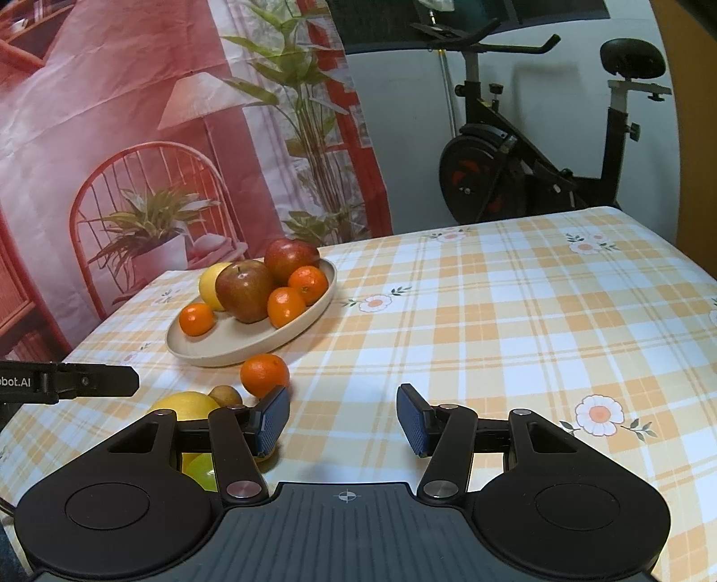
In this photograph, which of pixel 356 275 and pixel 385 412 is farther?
pixel 356 275

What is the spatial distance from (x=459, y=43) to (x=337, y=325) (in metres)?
0.995

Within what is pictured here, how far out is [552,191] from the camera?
0.896m

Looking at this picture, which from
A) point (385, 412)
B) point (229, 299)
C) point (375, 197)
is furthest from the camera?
point (375, 197)

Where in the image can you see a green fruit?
(202, 470)

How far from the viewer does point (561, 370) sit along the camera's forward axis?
0.575 ft

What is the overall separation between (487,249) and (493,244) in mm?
15

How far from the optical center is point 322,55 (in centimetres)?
78.0

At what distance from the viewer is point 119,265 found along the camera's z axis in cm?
65.2

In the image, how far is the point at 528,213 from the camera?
1.094m

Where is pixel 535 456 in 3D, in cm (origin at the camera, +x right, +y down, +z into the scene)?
(4.3, 3.2, 6.1)

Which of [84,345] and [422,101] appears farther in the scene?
[422,101]

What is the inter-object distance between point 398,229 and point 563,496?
1.555 meters

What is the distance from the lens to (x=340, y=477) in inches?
6.55

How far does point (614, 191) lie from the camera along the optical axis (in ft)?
2.287

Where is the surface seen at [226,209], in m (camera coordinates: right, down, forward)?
(-0.294, -0.262, 0.783)

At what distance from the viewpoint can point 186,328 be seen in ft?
1.113

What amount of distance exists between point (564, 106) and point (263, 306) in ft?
4.373
